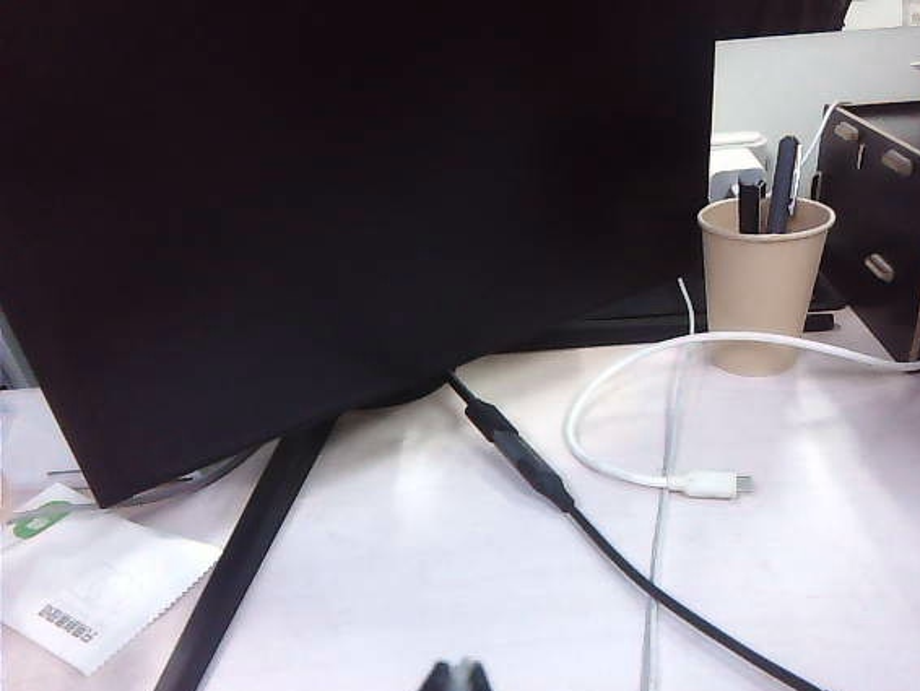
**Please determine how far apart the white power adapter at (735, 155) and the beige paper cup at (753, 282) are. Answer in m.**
Taking depth into account, the white power adapter at (735, 155) and the beige paper cup at (753, 282) are 0.194 m apart.

